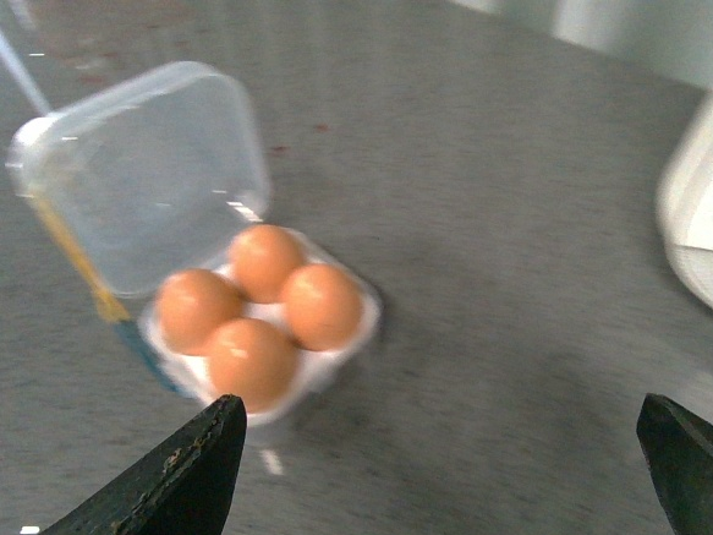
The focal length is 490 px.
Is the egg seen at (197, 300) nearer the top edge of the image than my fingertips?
yes
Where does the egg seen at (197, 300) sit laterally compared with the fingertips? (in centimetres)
left by 10.4
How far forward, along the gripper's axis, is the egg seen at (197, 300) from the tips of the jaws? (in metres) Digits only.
0.129
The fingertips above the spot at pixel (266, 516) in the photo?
yes
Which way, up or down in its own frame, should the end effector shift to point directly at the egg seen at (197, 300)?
down
